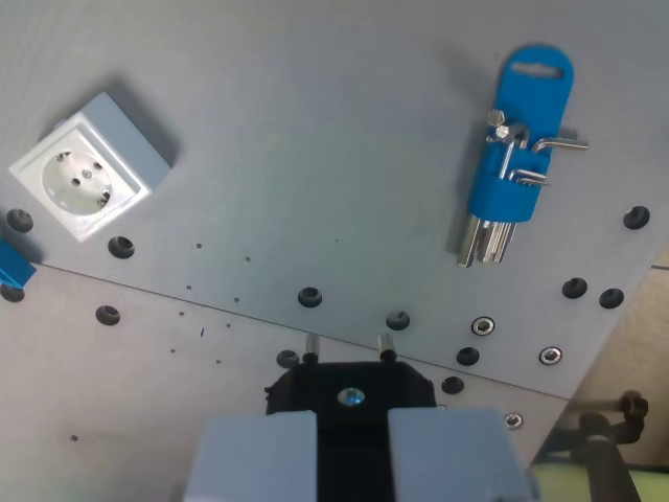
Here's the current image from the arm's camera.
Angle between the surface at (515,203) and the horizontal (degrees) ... 18°
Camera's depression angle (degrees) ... 63°
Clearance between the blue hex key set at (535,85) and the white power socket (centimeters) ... 20cm
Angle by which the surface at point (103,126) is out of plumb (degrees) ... 2°
